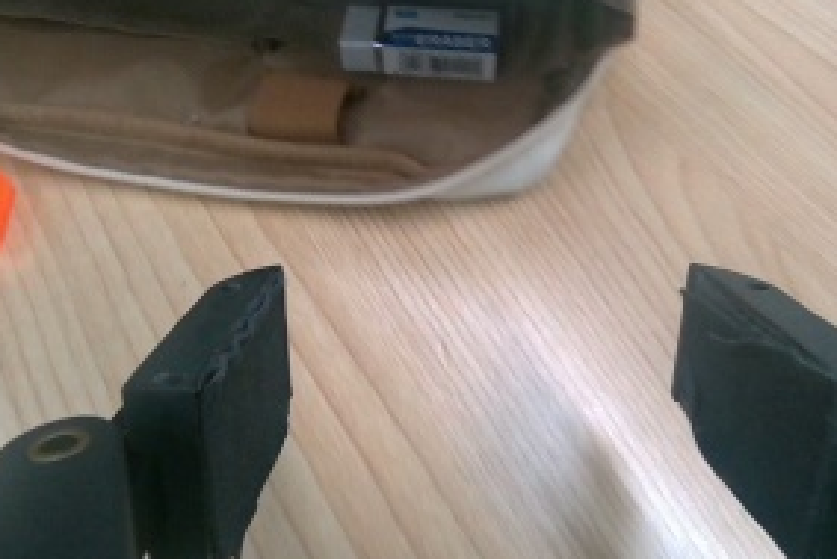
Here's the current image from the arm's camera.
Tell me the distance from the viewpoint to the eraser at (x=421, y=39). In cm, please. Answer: 17.5 cm
